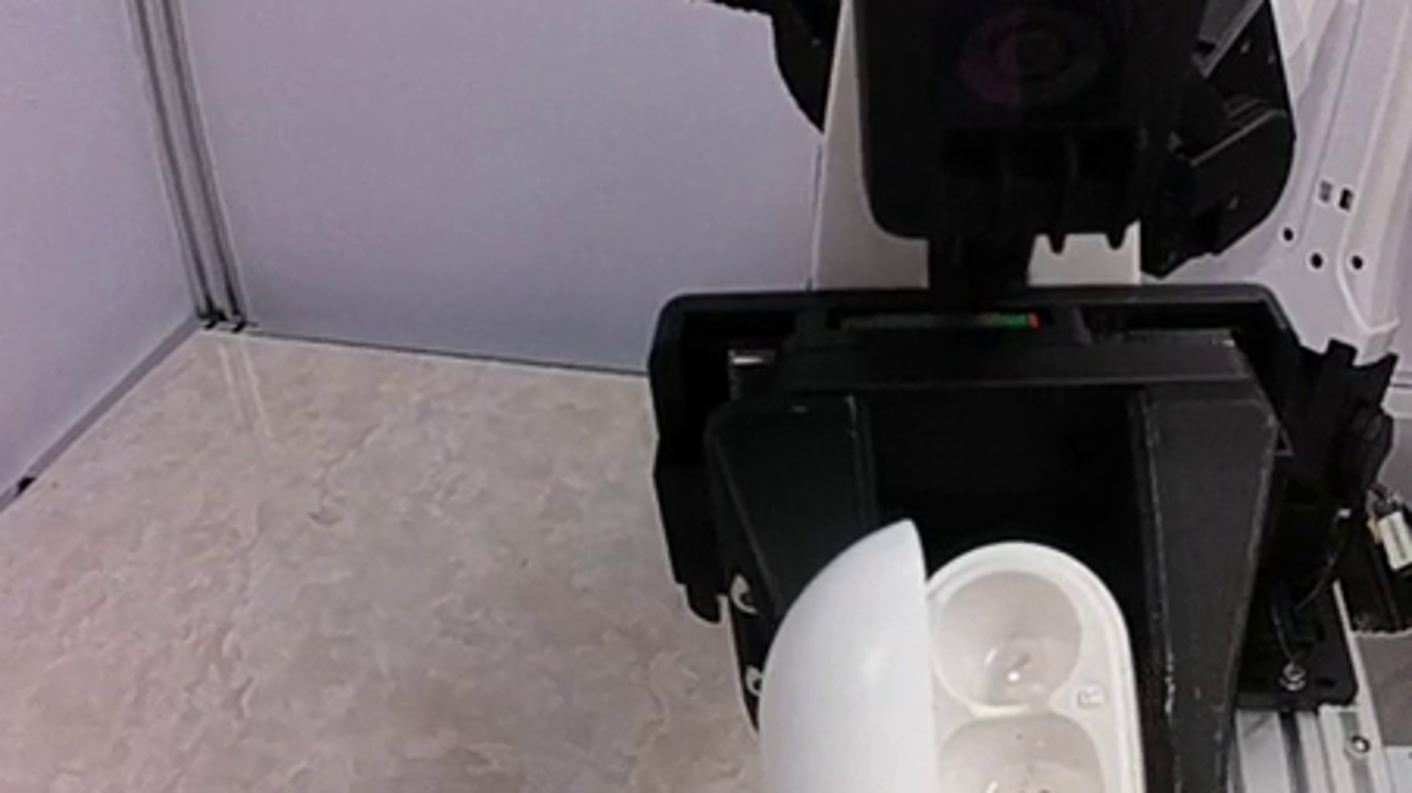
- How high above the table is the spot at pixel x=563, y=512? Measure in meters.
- Its height is 0.000 meters.
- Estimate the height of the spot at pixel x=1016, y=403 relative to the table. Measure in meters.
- Its height is 0.296 meters.
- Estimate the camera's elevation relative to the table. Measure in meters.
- It's 0.379 meters up.
